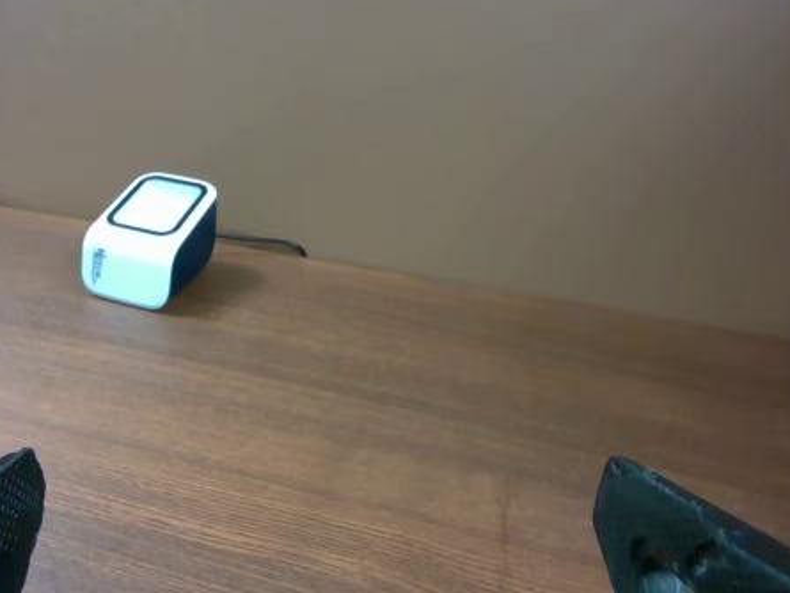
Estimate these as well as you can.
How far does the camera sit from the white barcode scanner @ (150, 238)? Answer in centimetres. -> I'd estimate 49.6 centimetres.
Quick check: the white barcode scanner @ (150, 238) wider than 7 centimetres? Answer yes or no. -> Yes.
